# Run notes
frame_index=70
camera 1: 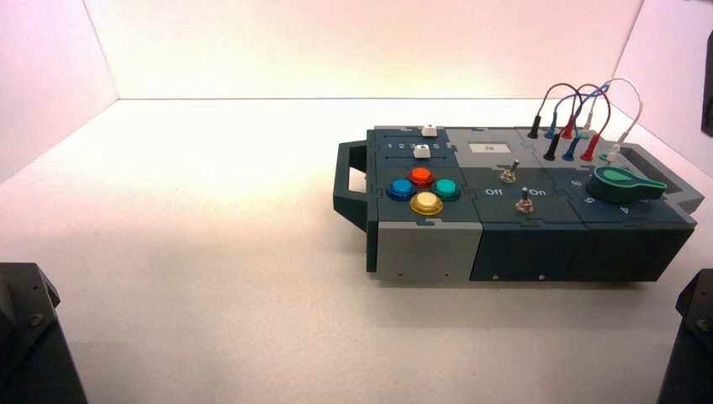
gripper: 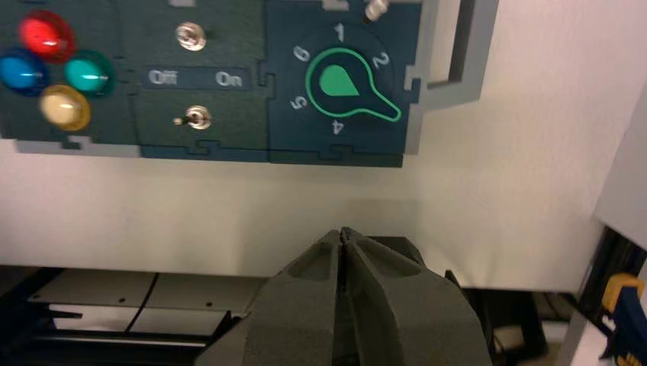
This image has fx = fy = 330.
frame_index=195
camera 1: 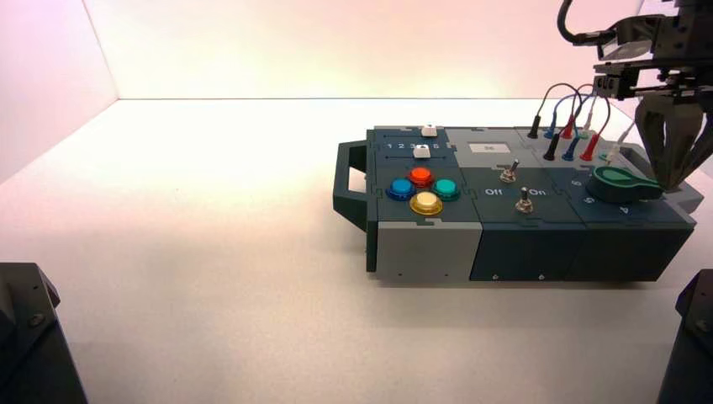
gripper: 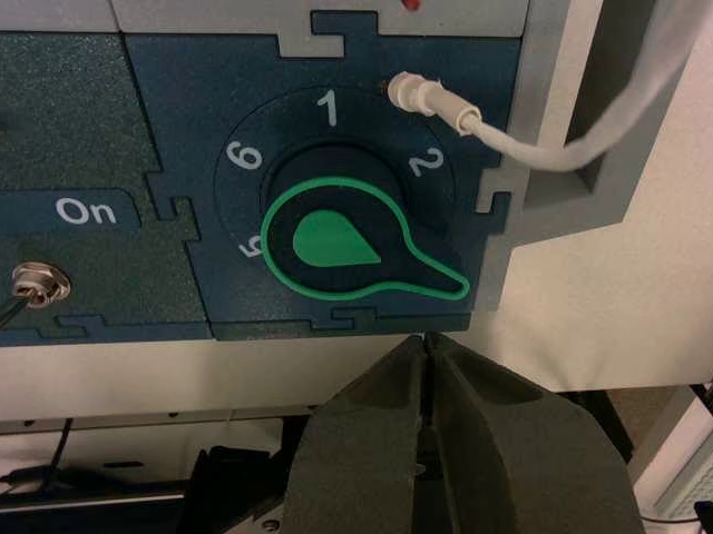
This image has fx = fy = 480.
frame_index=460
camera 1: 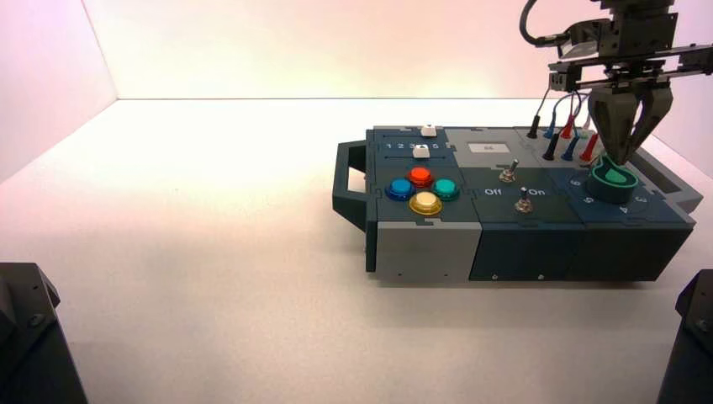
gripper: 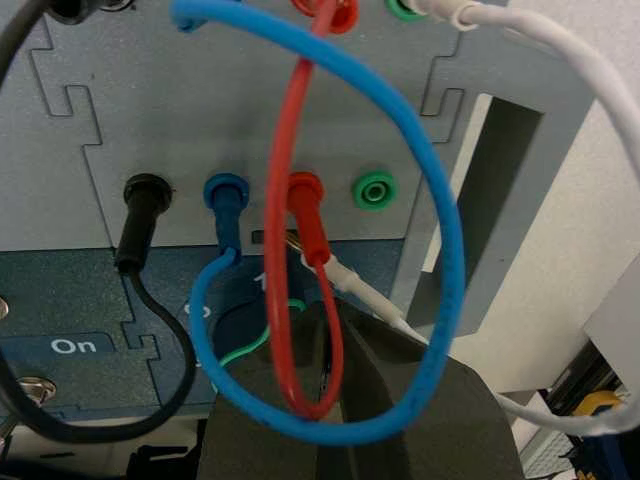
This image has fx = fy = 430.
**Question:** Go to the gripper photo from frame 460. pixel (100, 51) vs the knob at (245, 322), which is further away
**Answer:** the knob at (245, 322)

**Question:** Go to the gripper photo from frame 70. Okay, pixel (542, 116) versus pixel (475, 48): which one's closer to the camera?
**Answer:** pixel (475, 48)

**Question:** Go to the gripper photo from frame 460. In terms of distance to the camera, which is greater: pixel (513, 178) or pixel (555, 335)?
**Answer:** pixel (555, 335)

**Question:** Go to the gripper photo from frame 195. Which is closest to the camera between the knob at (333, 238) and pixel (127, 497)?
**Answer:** the knob at (333, 238)

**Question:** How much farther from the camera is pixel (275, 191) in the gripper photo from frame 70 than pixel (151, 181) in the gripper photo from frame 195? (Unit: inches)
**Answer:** 7.9 inches

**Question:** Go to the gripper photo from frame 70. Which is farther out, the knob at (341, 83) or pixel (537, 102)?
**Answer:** pixel (537, 102)

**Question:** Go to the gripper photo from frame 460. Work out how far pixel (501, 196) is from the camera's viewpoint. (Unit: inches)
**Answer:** 5.9 inches

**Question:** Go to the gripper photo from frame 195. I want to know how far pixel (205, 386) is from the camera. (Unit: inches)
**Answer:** 13.5 inches

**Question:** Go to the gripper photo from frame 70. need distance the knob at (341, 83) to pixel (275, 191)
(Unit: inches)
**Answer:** 6.8 inches

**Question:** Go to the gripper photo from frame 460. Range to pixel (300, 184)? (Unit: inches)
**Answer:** 5.0 inches

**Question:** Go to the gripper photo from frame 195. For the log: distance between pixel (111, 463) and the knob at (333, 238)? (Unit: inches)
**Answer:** 21.2 inches

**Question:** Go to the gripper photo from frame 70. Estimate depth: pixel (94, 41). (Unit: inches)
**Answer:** 8.7 inches

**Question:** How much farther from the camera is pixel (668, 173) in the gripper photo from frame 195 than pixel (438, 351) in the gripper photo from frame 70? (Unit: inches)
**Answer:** 6.6 inches

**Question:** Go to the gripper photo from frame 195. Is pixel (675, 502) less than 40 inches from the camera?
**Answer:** yep

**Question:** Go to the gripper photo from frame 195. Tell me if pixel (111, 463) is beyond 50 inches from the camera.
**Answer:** nope

